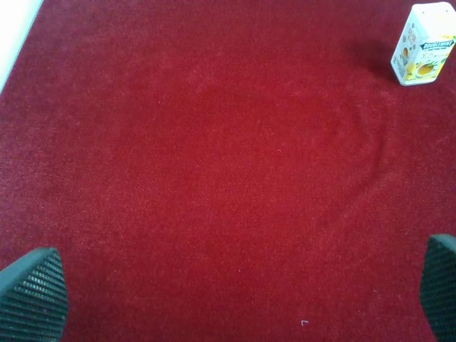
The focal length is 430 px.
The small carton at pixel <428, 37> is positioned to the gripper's right.
